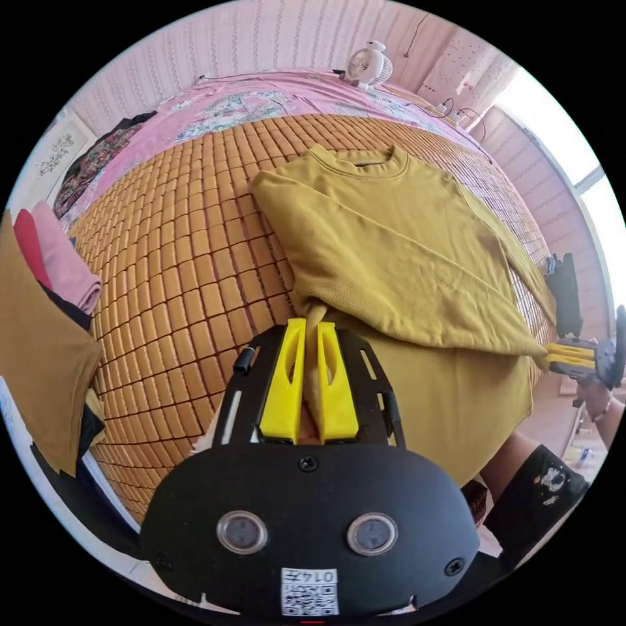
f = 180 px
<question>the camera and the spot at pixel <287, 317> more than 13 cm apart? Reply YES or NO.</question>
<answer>YES</answer>
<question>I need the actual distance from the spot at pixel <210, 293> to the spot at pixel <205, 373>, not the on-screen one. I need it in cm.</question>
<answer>Estimated: 8.4 cm.</answer>
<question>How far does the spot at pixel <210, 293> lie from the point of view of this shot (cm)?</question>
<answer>It's 17.8 cm away.</answer>
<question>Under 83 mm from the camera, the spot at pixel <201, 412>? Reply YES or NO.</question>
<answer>NO</answer>
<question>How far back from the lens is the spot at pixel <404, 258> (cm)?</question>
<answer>About 20.9 cm.</answer>
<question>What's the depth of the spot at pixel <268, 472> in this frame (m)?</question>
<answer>I'd estimate 0.042 m.</answer>
